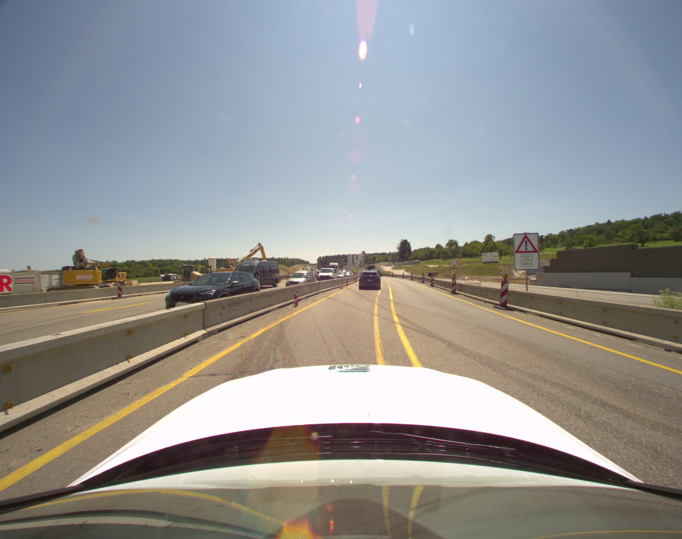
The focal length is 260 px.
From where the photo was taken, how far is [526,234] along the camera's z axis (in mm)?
13985

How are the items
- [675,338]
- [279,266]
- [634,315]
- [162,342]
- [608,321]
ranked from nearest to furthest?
[162,342], [675,338], [634,315], [608,321], [279,266]

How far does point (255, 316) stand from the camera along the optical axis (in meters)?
8.43

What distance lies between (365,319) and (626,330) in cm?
625

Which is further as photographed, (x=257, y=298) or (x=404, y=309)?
(x=404, y=309)

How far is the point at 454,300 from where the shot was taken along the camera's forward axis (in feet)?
44.1

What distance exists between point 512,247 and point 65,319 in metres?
20.4

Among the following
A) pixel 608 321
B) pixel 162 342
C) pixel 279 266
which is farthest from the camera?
pixel 279 266

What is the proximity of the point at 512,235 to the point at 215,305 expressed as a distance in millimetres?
14976

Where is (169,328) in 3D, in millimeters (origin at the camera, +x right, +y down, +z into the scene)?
(-3295, 1117, 4762)

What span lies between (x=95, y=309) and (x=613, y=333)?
1907cm

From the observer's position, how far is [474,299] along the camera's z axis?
566 inches

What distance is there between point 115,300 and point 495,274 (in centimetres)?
7807

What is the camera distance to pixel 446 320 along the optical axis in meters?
7.68

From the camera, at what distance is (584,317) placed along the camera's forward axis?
7159mm

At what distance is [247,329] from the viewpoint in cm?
660

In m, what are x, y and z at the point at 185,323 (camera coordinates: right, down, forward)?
(-3.30, 1.13, 5.25)

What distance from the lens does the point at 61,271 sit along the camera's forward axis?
28.9 meters

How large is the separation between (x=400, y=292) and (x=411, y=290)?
338 cm

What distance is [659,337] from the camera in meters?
5.26

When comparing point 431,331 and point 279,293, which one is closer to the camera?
point 431,331

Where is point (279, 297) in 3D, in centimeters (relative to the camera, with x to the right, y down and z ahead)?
(-276, 120, 1056)

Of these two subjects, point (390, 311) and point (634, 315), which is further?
point (390, 311)
